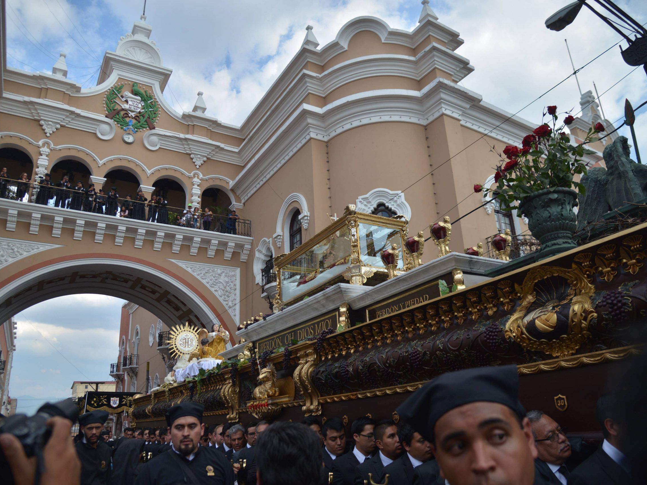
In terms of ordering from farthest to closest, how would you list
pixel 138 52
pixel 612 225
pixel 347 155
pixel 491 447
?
pixel 138 52, pixel 347 155, pixel 612 225, pixel 491 447

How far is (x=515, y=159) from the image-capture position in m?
4.46

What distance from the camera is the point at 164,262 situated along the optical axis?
658 inches

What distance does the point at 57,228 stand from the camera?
15263 millimetres

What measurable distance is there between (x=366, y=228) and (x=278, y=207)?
8001 mm

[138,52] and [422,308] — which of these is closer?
[422,308]

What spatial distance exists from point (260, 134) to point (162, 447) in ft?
41.5

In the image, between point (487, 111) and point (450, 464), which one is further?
point (487, 111)

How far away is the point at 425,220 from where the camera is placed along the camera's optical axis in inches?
492

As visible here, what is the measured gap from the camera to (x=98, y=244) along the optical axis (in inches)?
628

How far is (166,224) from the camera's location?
16733 millimetres

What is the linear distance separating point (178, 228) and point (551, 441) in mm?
15293

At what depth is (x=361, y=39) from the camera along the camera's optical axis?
48.0ft

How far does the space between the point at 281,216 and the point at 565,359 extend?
41.3 feet

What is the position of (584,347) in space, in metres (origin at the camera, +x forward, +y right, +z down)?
(3.21, 1.75, 0.70)

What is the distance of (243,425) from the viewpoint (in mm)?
7825

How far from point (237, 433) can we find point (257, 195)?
477 inches

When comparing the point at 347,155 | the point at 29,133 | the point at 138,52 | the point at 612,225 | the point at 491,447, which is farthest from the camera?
the point at 138,52

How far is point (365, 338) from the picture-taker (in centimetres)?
533

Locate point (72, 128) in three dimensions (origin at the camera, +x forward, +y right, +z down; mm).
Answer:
(16838, -8861, -4020)

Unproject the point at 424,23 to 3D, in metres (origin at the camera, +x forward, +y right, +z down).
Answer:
(13.99, 2.94, -6.39)

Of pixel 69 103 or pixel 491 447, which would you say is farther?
pixel 69 103

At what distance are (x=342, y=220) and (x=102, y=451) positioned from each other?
5.00m
